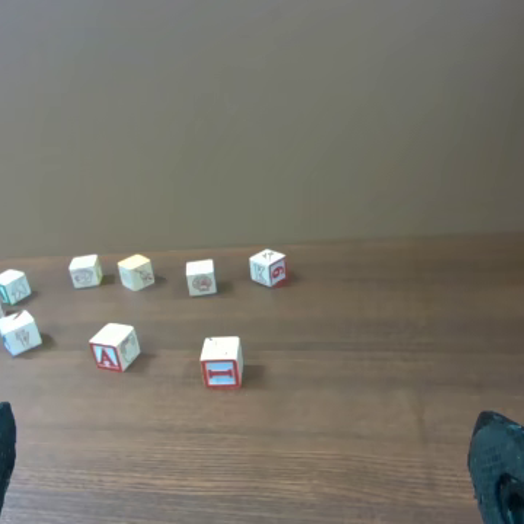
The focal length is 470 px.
tool tip to the animal-marked cube at <117, 348>, distance please
No need to be exact.
about 33cm

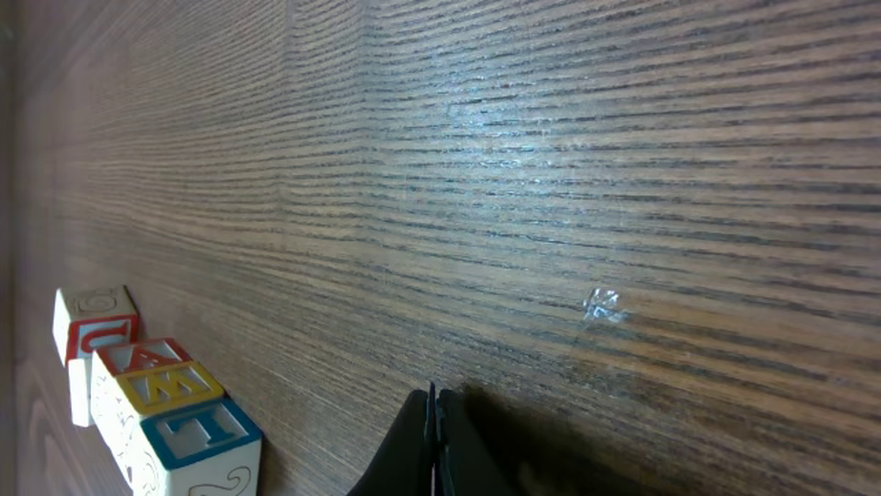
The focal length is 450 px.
tool tip to the animal-marked cube at <197, 441>, distance please
No need to be exact.
about 10cm

